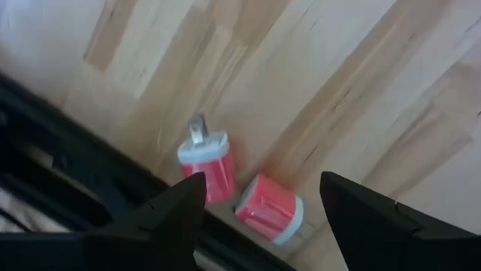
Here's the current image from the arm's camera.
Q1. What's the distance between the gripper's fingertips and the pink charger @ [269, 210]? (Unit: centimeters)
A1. The fingertips are 4.9 centimeters from the pink charger @ [269, 210].

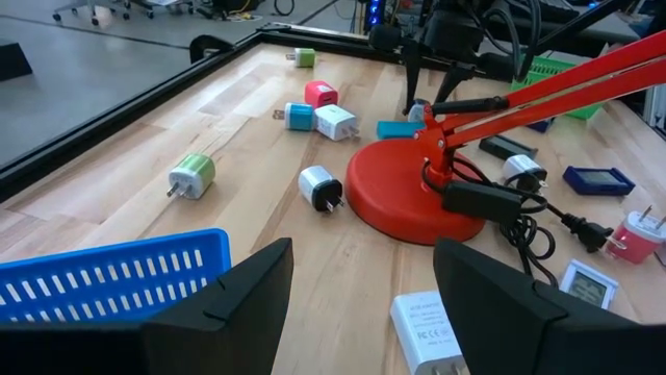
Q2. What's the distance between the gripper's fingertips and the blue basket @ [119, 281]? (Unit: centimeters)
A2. The fingertips are 17.8 centimeters from the blue basket @ [119, 281].

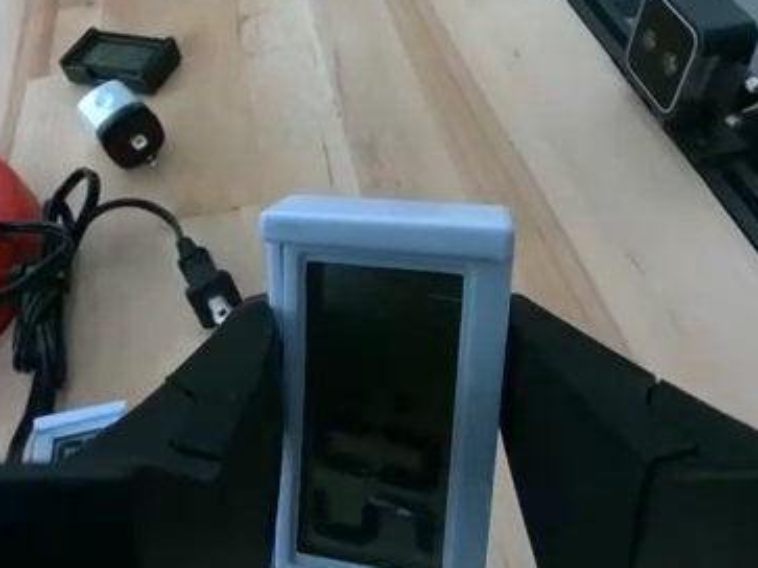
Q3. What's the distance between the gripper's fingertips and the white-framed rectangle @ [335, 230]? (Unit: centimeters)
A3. The fingertips are 2.7 centimeters from the white-framed rectangle @ [335, 230].

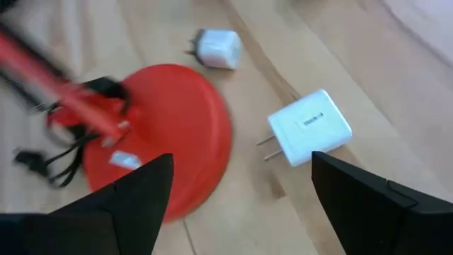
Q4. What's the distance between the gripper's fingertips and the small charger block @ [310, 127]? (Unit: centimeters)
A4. The fingertips are 6.8 centimeters from the small charger block @ [310, 127].

